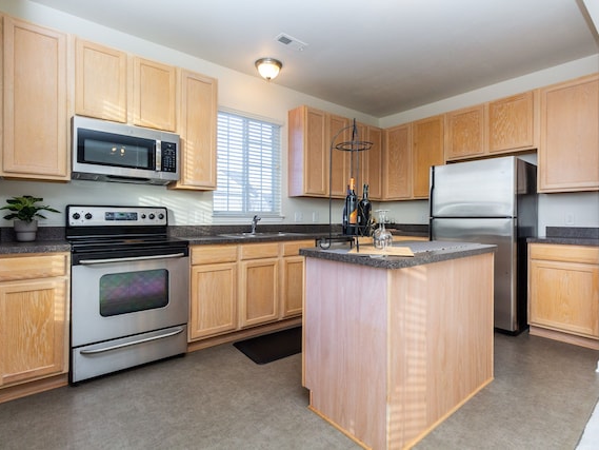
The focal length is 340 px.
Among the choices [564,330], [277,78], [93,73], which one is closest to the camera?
[93,73]

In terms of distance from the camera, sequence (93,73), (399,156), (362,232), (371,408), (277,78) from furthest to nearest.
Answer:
1. (399,156)
2. (277,78)
3. (93,73)
4. (362,232)
5. (371,408)

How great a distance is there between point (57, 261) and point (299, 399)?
177 centimetres

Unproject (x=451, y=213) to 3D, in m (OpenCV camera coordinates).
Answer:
(1.64, -0.13, 3.67)

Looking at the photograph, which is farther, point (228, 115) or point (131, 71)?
point (228, 115)

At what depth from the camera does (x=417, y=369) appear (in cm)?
168

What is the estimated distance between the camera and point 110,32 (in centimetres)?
288

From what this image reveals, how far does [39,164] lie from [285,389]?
2292 mm

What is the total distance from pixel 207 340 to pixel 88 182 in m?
1.66

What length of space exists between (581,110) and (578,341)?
210 centimetres

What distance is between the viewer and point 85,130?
2.48 metres

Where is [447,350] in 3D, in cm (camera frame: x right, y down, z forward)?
(82, 69, 187)

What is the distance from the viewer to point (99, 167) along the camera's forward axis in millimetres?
2551

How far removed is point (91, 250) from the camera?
2.26 m

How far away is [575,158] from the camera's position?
3175 mm

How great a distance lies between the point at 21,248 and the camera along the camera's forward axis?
79.6 inches

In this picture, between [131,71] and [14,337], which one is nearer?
[14,337]

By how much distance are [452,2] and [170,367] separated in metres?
3.41

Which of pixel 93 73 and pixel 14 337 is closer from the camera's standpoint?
pixel 14 337

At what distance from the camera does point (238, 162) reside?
378 centimetres

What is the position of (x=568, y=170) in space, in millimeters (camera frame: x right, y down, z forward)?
(2537, -516, 3212)

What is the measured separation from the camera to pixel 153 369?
2.47m

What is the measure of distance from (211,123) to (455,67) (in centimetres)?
259
